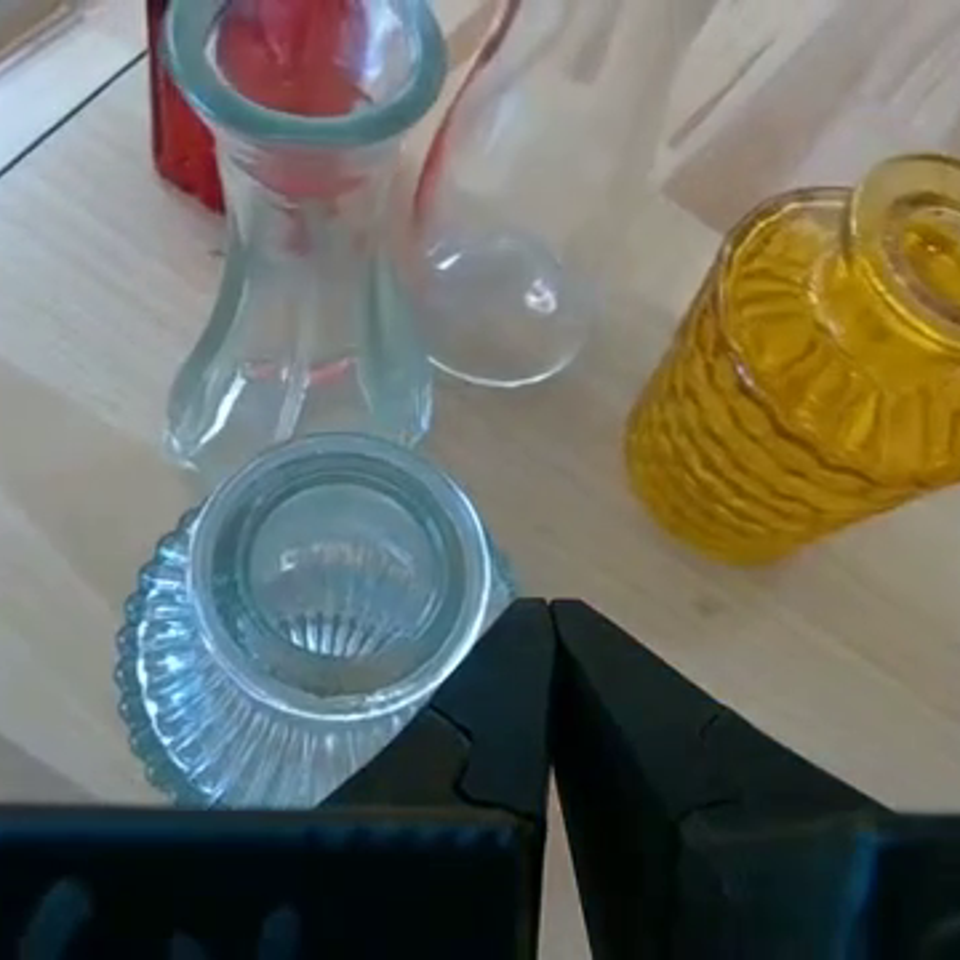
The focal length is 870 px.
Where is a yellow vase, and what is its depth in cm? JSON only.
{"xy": [836, 396], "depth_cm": 16.7}
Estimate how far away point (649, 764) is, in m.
0.07
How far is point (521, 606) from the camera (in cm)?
10.1
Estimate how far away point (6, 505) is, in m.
0.21
